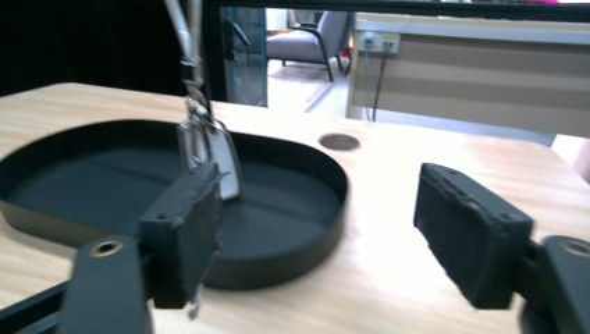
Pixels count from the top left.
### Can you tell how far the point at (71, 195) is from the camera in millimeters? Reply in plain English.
258 millimetres, roughly.

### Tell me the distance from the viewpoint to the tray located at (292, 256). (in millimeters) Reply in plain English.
The camera is 172 millimetres from the tray located at (292, 256).

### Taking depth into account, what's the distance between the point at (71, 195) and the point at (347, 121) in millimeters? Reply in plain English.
About 327 millimetres.

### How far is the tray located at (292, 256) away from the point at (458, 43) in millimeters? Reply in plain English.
It's about 1355 millimetres.

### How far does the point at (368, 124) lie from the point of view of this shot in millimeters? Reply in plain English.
419 millimetres or so.

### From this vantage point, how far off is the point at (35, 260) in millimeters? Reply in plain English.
195 millimetres, roughly.

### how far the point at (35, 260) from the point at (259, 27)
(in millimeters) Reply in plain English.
Best guess: 1868 millimetres.

